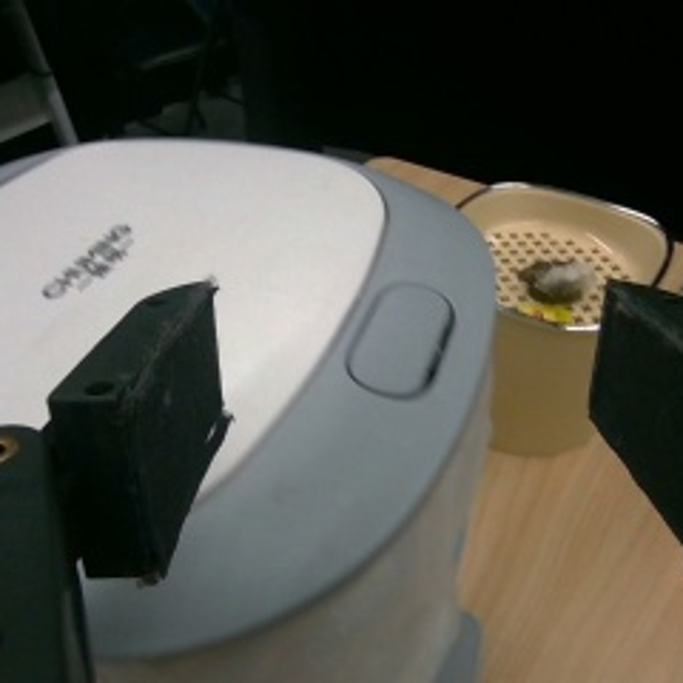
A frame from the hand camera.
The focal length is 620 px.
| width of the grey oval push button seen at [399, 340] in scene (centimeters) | 2 |
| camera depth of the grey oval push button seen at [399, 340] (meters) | 0.16 |
